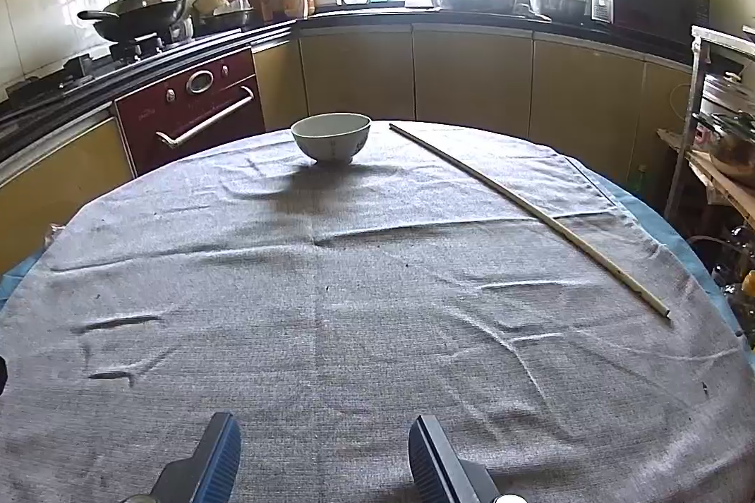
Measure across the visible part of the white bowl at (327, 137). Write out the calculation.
Actual size ≈ 10.1 cm
Edges: (293, 137), (367, 137)
Size in pixels = 367 - 293 = 74 px
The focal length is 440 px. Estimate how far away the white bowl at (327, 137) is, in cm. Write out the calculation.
Distance = focal length · actual size / size in pixels = 440 · 10.1 / 74 = 60.1 cm
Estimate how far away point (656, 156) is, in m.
1.147
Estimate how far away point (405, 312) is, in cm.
35.6
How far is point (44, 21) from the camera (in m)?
0.945
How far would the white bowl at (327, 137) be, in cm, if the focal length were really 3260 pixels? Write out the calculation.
Distance = focal length · actual size / size in pixels = 3260 · 10.1 / 74 = 444.9 cm
